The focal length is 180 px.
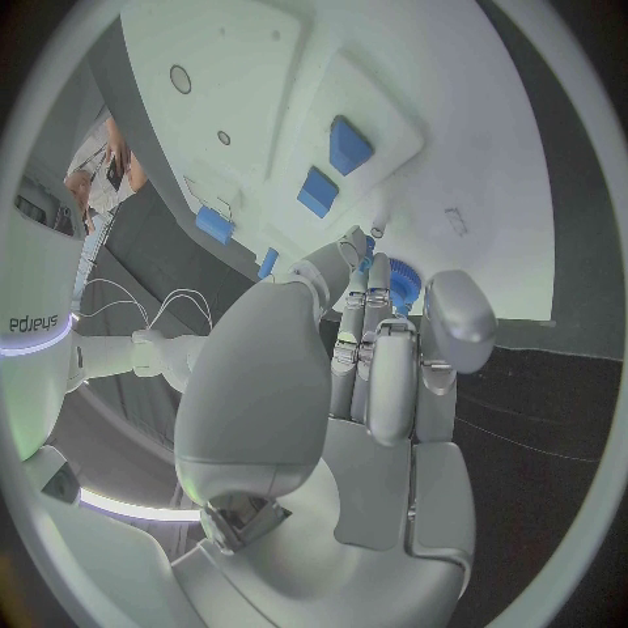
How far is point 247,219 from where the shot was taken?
0.228 metres

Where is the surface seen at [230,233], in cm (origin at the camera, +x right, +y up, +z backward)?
(-15.1, 11.4, -28.2)

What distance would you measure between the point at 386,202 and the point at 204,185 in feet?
0.620

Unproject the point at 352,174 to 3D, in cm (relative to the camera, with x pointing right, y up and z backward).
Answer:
(2.2, 6.8, -9.4)

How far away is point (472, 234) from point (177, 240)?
1504mm

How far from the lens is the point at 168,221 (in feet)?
3.108

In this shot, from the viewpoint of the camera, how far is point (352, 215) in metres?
0.133

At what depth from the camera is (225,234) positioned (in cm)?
26.5

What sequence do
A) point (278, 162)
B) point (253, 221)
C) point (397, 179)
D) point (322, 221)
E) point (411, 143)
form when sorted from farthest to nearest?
point (253, 221) → point (322, 221) → point (278, 162) → point (397, 179) → point (411, 143)

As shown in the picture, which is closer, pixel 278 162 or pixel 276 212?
pixel 278 162

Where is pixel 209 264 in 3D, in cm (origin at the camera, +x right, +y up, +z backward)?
(-81.7, 30.3, -120.6)

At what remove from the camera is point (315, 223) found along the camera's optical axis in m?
0.158

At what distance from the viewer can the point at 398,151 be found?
0.069 metres

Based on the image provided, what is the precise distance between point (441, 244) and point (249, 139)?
0.152 metres

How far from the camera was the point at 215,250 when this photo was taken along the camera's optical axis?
0.658 metres

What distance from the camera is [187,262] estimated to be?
3.639 feet

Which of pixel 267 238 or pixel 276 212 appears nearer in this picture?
pixel 276 212

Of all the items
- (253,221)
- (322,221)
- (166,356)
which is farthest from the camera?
(166,356)

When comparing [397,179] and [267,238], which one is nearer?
[397,179]

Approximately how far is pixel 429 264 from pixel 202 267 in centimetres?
144.2

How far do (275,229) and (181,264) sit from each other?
1.309 m

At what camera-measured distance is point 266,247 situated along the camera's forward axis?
273 millimetres

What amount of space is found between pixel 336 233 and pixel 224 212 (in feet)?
0.487
